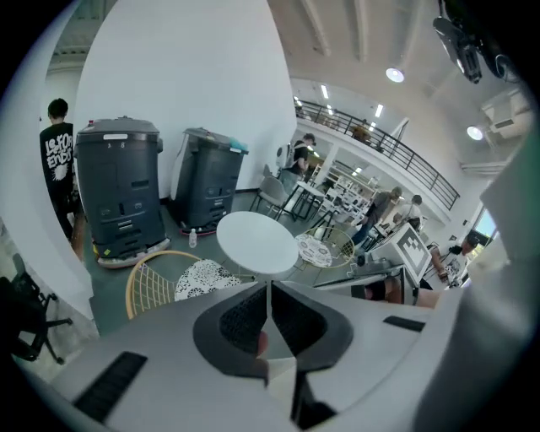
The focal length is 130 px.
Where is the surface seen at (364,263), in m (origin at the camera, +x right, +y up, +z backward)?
(0.141, -0.069, -0.161)

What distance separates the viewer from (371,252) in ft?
0.509

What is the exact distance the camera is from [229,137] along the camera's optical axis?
1093mm

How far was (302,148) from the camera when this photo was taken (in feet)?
6.262

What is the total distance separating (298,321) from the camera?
0.223ft

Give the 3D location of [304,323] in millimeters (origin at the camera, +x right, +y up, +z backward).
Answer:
(21, -64, -63)

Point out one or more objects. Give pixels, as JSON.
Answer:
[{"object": "chair", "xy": [198, 278]}, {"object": "round white table", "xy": [258, 241]}]

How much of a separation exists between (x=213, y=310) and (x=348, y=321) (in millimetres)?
68

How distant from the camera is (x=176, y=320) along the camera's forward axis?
44 mm

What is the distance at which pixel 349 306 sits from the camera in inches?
2.12

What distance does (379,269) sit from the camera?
12.5 cm

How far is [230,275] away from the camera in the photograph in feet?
2.125
